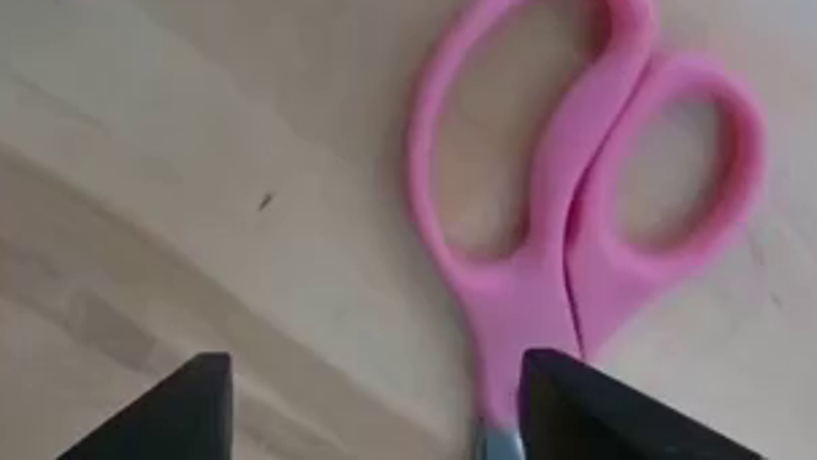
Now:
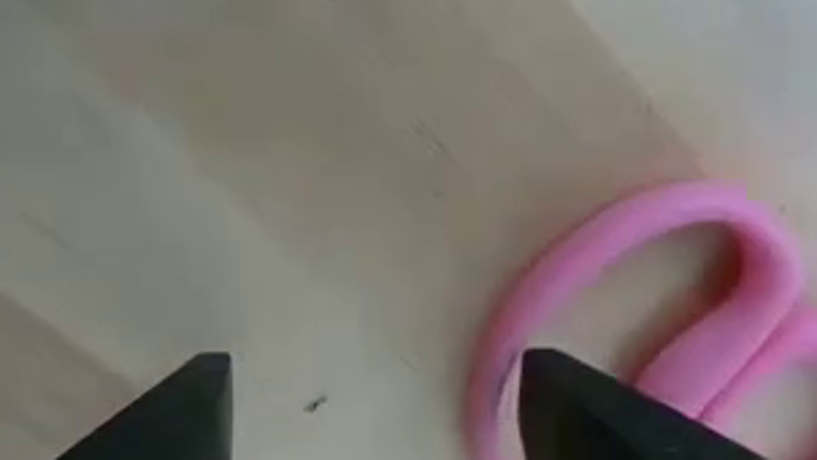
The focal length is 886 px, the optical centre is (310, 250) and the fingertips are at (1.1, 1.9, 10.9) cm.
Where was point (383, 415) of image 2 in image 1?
[328, 204]
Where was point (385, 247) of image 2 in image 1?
[304, 54]
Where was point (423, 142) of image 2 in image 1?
out of view
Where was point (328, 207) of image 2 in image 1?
[250, 29]
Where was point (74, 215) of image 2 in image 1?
[52, 72]
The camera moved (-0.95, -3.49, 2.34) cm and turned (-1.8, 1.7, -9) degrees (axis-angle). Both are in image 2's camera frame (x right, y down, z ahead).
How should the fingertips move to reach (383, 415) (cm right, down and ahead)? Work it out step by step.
Same point in image 1: (328, 204)
Lens distortion: small
With the camera's turn undone = (328, 204) rotated by (1.8, -1.7, 9) degrees = (311, 177)
Disparity in y = 177 - 415 = -238 px
Pixels from centre = 177 - 250 = -73 px
Depth = (focal length × move down - pixels from centre × move ahead) / disparity = (886 × (-3.49) - (-73) × 2.34) / (-238) = (-3092.14 - (-170.82)) / (-238) = -2921.32 / (-238) = 12.3 cm
Right of the camera = (x - centre x) × depth / focal length = (383 - 310) × 12.3 / 886 = 1.0 cm
Down from the camera = (y - centre y) × depth / focal length = (415 - 250) × 12.3 / 886 = 2.3 cm
Offset = (right, down, depth) - fingertips = (1.0, 2.3, 12.3) - (1.1, 1.9, 10.9) = (-0.1, 0.4, 1.4) cm
Between the fingers? maybe
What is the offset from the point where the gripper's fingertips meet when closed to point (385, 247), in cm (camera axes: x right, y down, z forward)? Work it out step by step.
Same point in image 1: (304, 54)
Lens distortion: small
With the camera's turn undone = (304, 54) rotated by (1.8, -1.7, 9) degrees = (311, 24)
Disparity in y = 24 - 247 = -223 px
Pixels from centre = 24 - 250 = -226 px
Depth = (focal length × move down - pixels from centre × move ahead) / disparity = (886 × (-3.49) - (-226) × 2.34) / (-223) = (-3092.14 - (-528.84)) / (-223) = -2563.3 / (-223) = 11.5 cm
Right of the camera = (x - centre x) × depth / focal length = (385 - 310) × 11.5 / 886 = 1.0 cm
Down from the camera = (y - centre y) × depth / focal length = (247 - 250) × 11.5 / 886 = 0.0 cm
Offset = (right, down, depth) - fingertips = (1.0, 0.0, 11.5) - (1.1, 1.9, 10.9) = (-0.1, -1.9, 0.6) cm
Between the fingers? maybe
